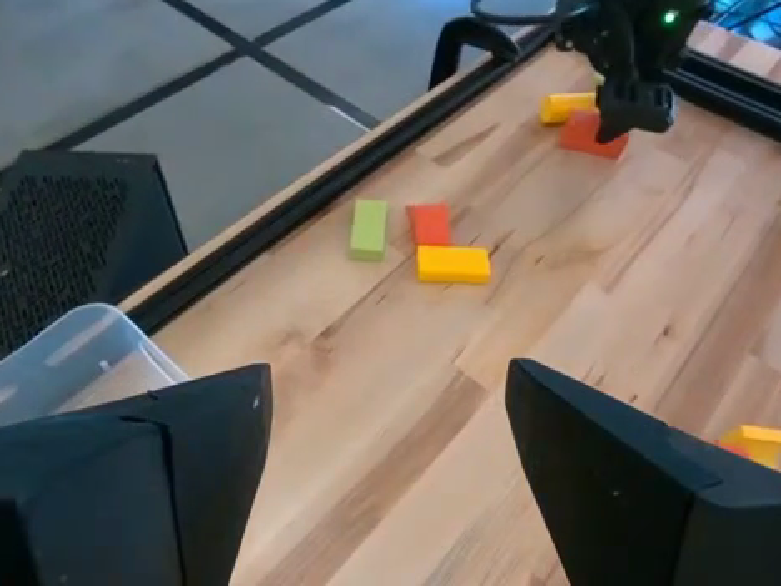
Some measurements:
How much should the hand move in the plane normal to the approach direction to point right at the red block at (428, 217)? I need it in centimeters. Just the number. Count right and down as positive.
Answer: (6.9, 4.8)
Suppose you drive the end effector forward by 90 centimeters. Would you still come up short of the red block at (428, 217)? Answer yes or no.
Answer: No.
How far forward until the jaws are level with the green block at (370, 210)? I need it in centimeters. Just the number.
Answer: 39.8
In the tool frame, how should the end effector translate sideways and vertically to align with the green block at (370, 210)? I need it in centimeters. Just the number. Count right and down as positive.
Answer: (1.6, 4.4)
